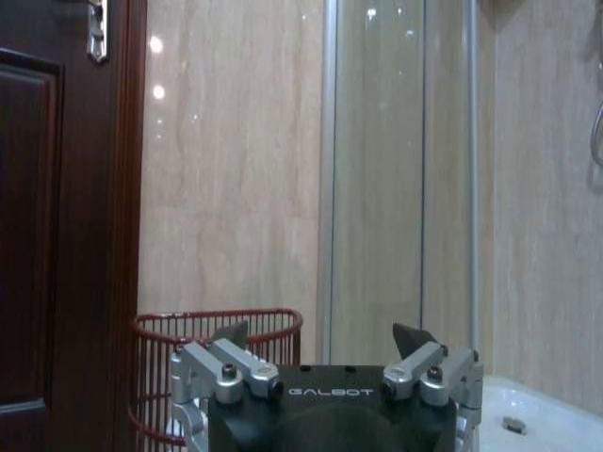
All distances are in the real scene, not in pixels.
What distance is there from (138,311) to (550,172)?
56.80 inches

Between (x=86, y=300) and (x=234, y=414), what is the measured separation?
0.874 metres

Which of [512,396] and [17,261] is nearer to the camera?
[17,261]

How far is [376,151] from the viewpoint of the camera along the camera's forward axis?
89.4cm

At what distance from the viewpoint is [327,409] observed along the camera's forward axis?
0.116 metres

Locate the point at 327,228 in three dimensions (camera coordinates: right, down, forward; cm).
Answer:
(6.2, -0.4, 93.9)

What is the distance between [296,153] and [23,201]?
70.3 cm

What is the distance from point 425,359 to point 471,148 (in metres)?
0.540

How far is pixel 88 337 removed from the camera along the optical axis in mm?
796

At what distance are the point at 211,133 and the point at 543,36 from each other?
4.323 ft

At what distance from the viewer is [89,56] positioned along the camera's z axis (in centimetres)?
80.1

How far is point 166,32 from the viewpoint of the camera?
79.4 cm

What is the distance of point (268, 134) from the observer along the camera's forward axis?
90.6 centimetres

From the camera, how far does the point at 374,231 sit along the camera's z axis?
0.912m

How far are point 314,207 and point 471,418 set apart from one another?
0.829 m

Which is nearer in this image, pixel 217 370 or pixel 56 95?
pixel 217 370

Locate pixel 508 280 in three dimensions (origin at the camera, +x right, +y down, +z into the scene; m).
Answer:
(0.836, 0.157, 1.273)

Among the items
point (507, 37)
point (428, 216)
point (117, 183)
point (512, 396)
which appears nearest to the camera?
point (428, 216)

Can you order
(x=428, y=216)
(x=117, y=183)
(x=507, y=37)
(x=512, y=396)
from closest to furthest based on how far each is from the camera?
1. (x=428, y=216)
2. (x=117, y=183)
3. (x=512, y=396)
4. (x=507, y=37)

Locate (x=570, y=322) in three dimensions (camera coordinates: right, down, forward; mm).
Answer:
(934, 247, 1088)

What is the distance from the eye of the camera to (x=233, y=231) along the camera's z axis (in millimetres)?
856

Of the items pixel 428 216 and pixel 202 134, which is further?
pixel 202 134

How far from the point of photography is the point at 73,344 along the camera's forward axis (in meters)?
0.784
